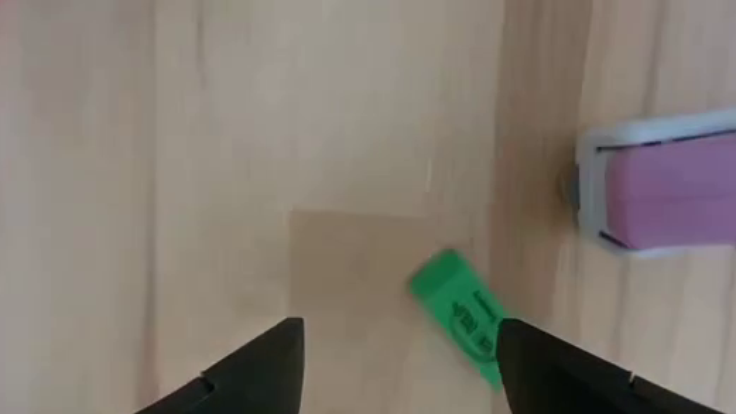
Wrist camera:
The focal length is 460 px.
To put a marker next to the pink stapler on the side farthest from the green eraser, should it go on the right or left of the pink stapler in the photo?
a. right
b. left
a
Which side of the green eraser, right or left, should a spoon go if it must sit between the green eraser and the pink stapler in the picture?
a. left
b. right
b
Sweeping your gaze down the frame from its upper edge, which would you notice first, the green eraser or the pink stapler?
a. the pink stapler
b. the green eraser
a
